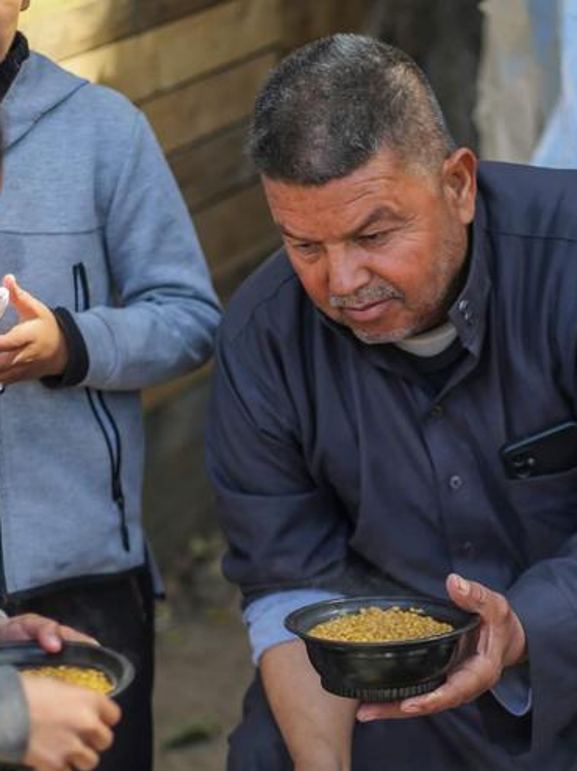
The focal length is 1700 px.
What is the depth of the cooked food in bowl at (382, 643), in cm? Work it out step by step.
Endpoints: (285, 627), (478, 627)
Real span ≈ 27.8 cm
Apparent span = 478 − 285 = 193 px
Distance = focal length × real span / apparent span = 1700 × 27.8 / 193 = 244.9 cm
